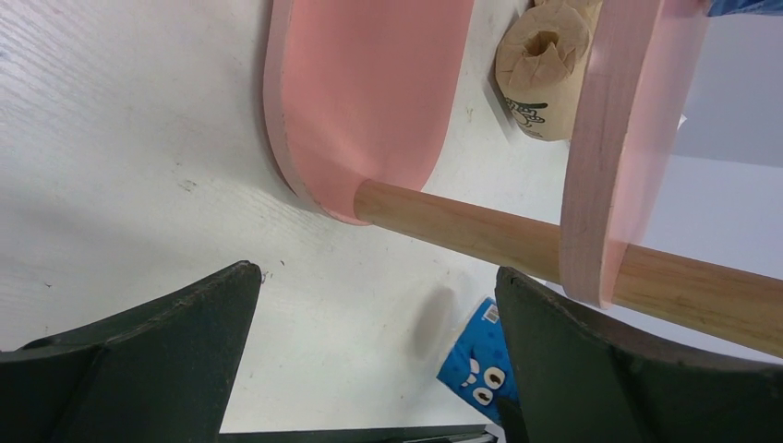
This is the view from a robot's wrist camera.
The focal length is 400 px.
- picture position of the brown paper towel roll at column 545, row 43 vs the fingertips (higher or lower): higher
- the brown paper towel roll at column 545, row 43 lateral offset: right by 6.7 inches
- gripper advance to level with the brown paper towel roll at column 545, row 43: 13.6 inches
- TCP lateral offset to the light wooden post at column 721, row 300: right by 5.5 inches
